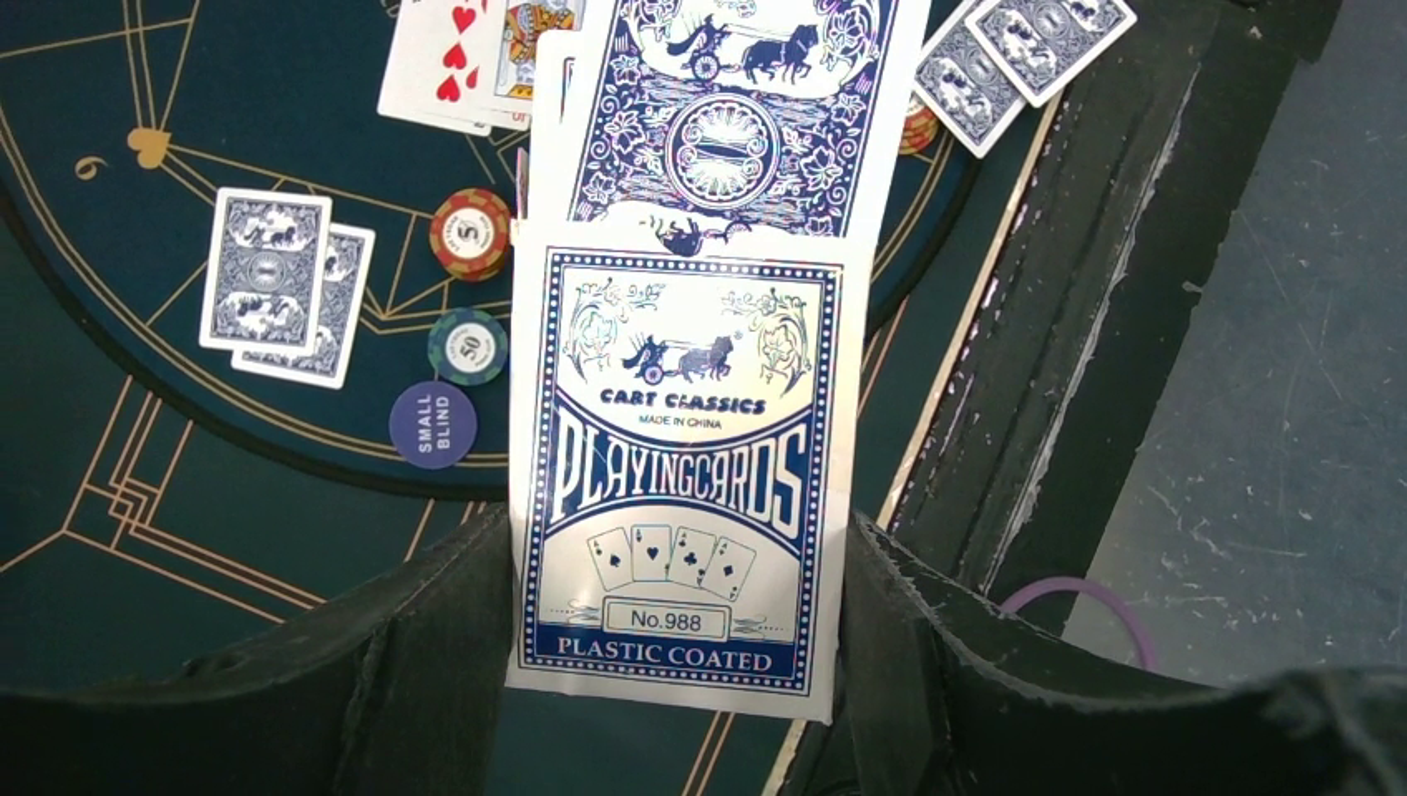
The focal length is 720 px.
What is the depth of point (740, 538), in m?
0.129
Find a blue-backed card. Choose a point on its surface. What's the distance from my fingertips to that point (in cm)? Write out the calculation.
Where the fingertips would meet: pixel (676, 521), depth ≈ 14.8 cm
Blue-backed card: pixel (271, 224), depth ≈ 38.5 cm
Forward = object depth − fingertip depth = 38.5 − 14.8 = 23.7 cm
Right of the fingertips ≈ -23.4 cm
Down from the fingertips ≈ -12.2 cm
Total distance = √(forward² + right² + down²) = √(23.7² + (-23.4)² + (-12.2)²) = 35.5 cm
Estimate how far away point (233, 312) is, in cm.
38.4
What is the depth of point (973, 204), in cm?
40.0
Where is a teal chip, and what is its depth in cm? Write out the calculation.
Position in the image: (467, 352)
Edge pixels: (467, 309), (467, 385)
Size in pixels = 385 − 309 = 76 px
Actual size ≈ 4.1 cm
Distance = focal length × actual size ÷ size in pixels = 720 × 4.1 ÷ 76 = 38.8 cm
